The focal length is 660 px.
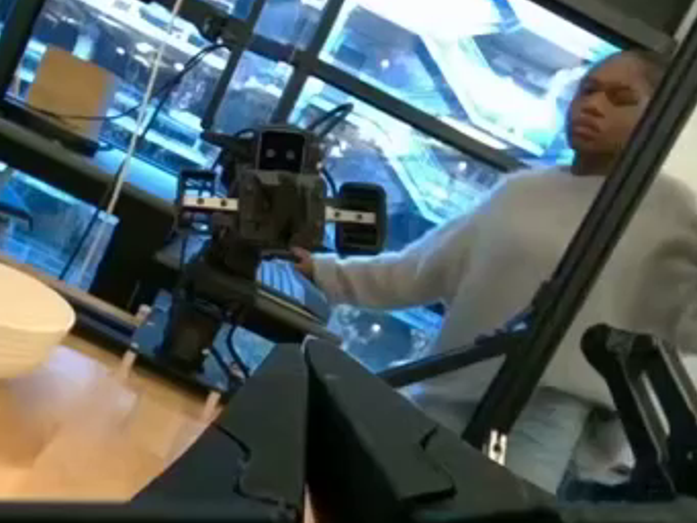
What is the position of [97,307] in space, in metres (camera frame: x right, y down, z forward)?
(-0.318, 0.058, 0.799)

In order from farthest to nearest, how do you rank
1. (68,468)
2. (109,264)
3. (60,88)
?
(60,88), (109,264), (68,468)

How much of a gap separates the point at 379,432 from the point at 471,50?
10.978ft

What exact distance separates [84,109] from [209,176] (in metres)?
0.757

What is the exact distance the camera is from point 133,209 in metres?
1.054

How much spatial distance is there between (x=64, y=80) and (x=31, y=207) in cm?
170.2

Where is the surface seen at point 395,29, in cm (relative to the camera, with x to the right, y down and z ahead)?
(20.6, -108.0, 315.5)

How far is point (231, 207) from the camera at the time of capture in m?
0.572

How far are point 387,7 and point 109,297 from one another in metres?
2.468

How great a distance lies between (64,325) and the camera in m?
0.526

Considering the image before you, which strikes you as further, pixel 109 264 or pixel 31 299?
pixel 109 264

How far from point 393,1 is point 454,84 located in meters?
0.483

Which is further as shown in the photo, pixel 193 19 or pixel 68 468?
pixel 193 19

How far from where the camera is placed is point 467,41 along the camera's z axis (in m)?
3.208

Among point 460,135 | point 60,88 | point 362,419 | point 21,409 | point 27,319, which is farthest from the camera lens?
point 460,135

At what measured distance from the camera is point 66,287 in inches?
32.62

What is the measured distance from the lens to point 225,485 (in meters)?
0.060

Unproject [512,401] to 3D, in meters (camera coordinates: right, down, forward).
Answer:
(0.183, 0.161, 0.803)

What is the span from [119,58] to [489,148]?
1.793 meters

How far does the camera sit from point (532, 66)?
3268 millimetres

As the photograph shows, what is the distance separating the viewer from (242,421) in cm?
7.4

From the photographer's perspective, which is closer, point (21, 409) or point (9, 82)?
point (21, 409)

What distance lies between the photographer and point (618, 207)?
0.795 meters
